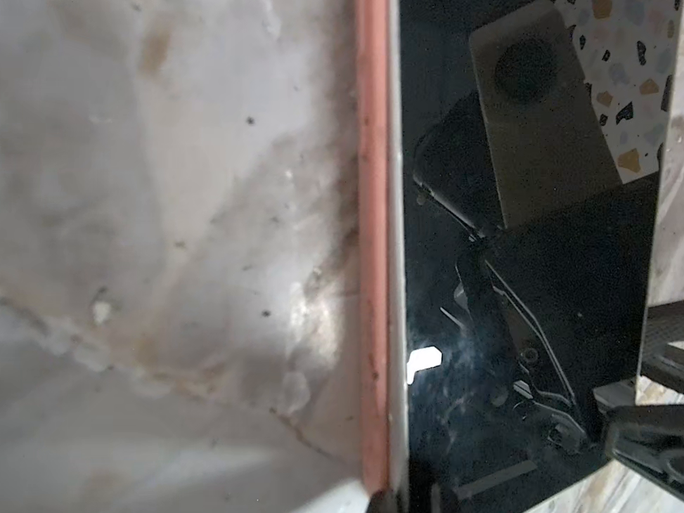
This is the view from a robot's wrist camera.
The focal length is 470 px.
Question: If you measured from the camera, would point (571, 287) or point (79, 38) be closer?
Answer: Point (79, 38)

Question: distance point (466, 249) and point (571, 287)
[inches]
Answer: Approximately 1.1 inches

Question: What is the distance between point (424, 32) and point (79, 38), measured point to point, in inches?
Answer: Approximately 1.9 inches

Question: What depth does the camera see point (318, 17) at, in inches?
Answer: Approximately 3.1 inches

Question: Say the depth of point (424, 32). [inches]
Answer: Approximately 3.1 inches

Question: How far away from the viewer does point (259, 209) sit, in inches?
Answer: Approximately 3.3 inches

